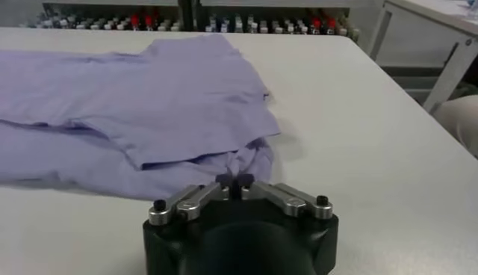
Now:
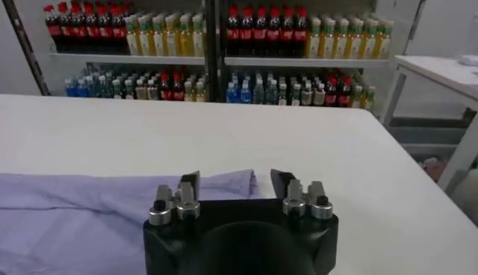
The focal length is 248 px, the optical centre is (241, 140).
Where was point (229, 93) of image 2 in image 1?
hidden
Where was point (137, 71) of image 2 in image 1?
[105, 16]
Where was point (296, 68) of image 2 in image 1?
[278, 10]
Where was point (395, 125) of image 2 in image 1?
hidden
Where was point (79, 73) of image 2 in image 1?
[36, 18]
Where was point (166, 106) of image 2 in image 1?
[129, 34]
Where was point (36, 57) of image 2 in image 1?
out of view
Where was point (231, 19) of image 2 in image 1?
out of view
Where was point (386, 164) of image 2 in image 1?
[362, 81]
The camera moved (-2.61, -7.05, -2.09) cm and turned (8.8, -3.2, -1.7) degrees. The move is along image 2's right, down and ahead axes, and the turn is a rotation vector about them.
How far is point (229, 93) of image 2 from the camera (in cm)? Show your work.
In image 1: hidden, so can't triangulate
Estimated depth: about 143.0 cm
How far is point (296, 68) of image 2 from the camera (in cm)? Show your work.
In image 1: (278, 10)
Lens distortion: small
Corrected for the turn = (278, 10) rotated by (-8.8, 3.2, 1.7) degrees = (293, 56)
Disparity in y = 56 - 68 = -12 px
Pixels from centre = 56 - 140 = -84 px
Depth = (focal length * move down - pixels from centre * move ahead) / disparity = (248 * (-7.05) - (-84) * (-2.09)) / (-12) = (-1748.4 - 175.56) / (-12) = -1923.96 / (-12) = 160.3 cm
